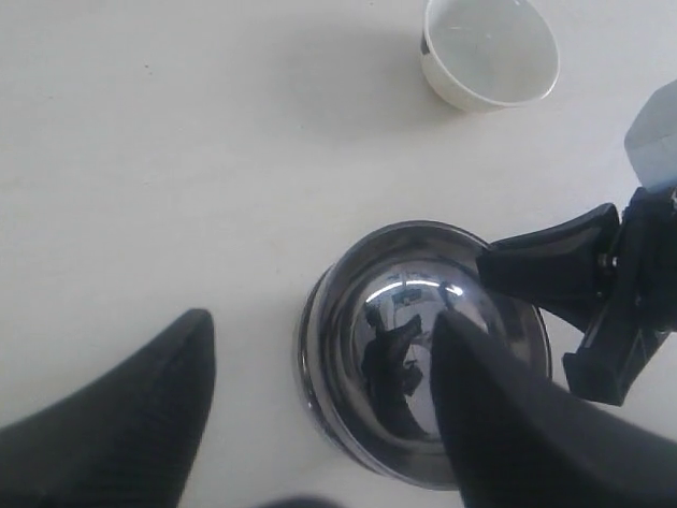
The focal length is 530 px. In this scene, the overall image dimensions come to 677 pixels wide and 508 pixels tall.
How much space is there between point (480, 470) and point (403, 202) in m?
0.34

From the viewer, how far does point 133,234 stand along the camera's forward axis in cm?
35.9

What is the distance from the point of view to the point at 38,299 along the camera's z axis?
333 mm

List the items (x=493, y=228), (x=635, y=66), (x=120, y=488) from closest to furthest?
(x=120, y=488)
(x=493, y=228)
(x=635, y=66)

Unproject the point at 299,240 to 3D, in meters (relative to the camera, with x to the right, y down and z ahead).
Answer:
(-0.029, -0.010, 0.389)

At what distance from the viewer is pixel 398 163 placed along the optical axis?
0.43 m

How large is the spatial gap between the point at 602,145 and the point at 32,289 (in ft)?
1.59

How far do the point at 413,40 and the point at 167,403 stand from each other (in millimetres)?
454

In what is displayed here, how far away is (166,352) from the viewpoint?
0.09 meters

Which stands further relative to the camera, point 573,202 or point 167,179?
point 573,202

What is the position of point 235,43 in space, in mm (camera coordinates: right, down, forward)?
(-83, -171, 424)

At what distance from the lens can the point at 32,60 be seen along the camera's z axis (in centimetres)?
37.5

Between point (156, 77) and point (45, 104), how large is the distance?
78mm

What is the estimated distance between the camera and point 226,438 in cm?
33.8

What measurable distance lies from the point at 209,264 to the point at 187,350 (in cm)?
27.7

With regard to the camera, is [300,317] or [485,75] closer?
[300,317]

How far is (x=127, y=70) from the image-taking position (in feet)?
1.29

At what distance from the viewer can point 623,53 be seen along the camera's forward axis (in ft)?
1.79

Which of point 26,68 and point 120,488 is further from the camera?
point 26,68

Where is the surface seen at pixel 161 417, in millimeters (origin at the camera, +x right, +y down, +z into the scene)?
(-28, 26, 85)

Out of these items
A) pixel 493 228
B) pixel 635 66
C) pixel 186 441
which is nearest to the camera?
pixel 186 441

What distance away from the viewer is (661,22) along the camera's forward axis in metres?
0.58

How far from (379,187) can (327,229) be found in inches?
2.31
